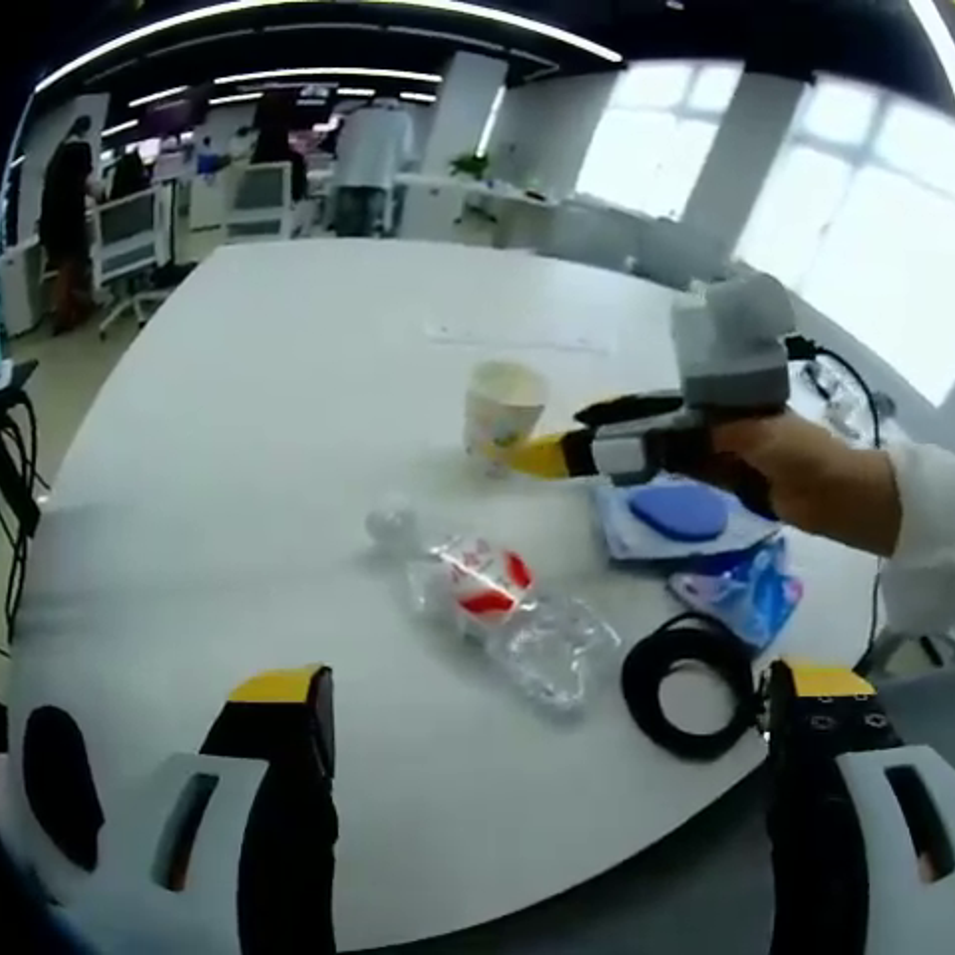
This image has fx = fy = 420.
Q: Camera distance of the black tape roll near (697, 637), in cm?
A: 28.8 cm
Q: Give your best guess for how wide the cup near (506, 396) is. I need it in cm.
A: 5.7 cm
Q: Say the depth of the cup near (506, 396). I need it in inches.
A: 13.5 in
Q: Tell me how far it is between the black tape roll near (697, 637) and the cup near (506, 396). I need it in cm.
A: 24.4 cm
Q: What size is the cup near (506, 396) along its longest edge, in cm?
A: 9.7 cm
